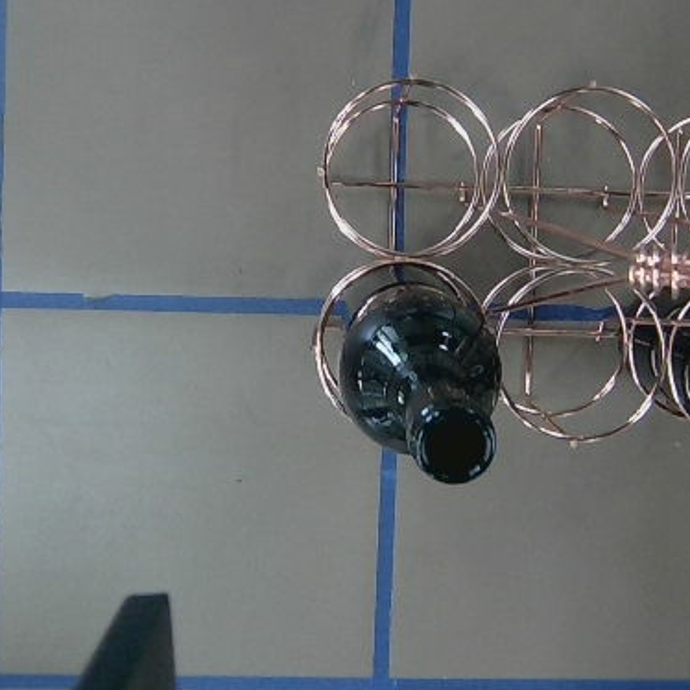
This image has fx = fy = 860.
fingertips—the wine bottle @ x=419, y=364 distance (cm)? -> 18.9 cm
